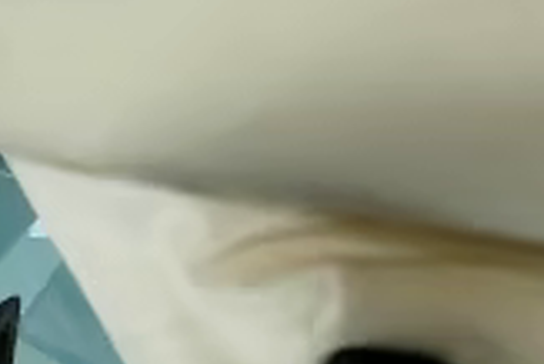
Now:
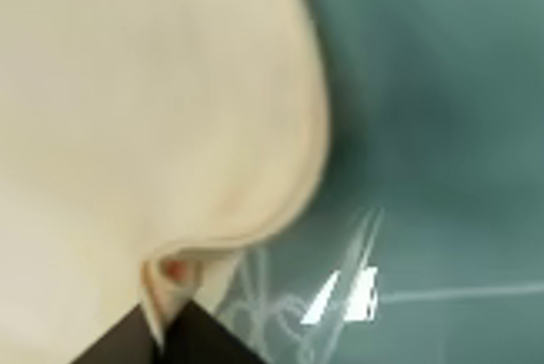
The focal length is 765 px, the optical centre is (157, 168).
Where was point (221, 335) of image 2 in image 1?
on the gripper
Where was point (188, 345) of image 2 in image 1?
on the gripper
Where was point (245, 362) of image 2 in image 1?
on the gripper
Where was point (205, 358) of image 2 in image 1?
on the gripper
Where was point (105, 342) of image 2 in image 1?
on the gripper
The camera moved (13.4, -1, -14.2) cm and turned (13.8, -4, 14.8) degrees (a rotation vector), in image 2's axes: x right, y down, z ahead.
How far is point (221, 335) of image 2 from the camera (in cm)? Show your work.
Same point in image 1: it moves with the camera, so can't triangulate
Depth by eye ≈ 16.6 cm
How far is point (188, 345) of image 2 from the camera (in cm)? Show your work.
Same point in image 1: it moves with the camera, so can't triangulate
Depth by eye ≈ 16.2 cm
